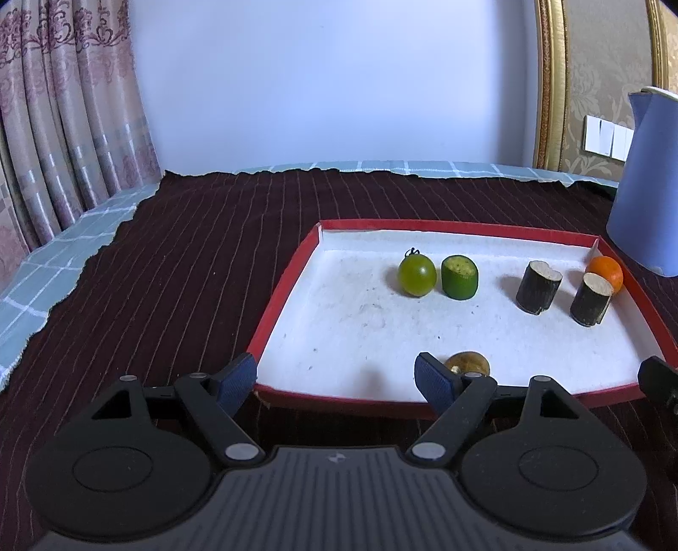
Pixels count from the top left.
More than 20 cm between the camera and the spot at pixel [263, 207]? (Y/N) Y
